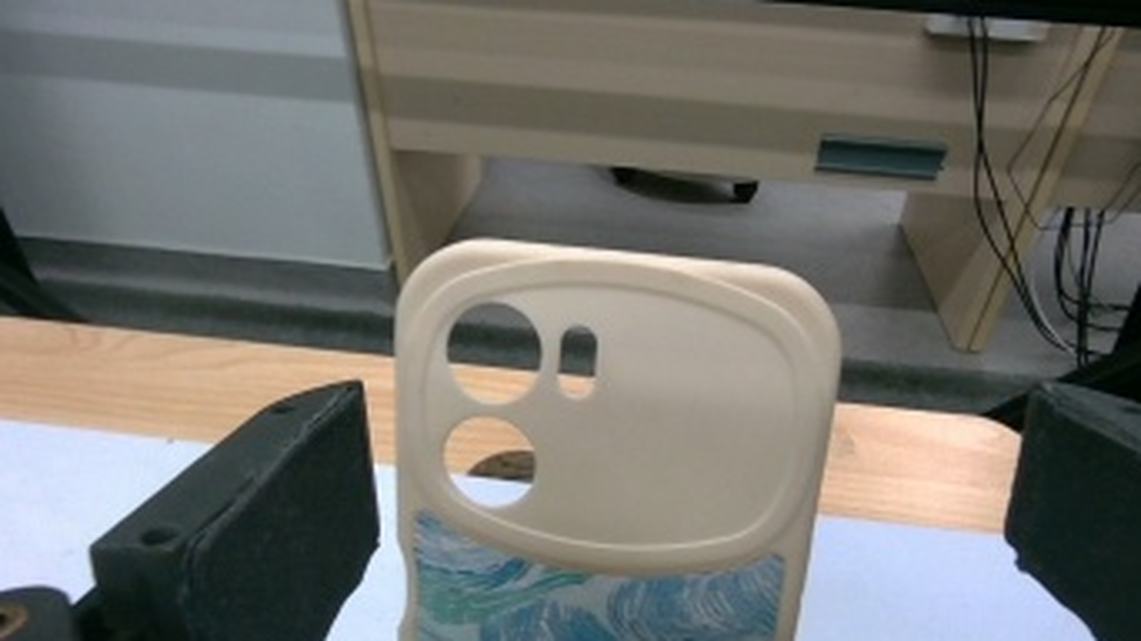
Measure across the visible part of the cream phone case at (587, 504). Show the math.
Physical size ~ 8.0 cm
Edge pixels: (398, 504), (815, 504)
Apparent size = 815 - 398 = 417 px
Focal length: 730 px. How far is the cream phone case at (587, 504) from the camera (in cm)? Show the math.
Depth = focal length * physical size / apparent size = 730 * 8.0 / 417 = 14.0 cm
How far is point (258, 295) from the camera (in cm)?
151.7
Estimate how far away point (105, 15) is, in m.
1.218
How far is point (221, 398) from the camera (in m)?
0.364
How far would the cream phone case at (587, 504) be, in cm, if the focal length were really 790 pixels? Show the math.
Depth = focal length * physical size / apparent size = 790 * 8.0 / 417 = 15.2 cm
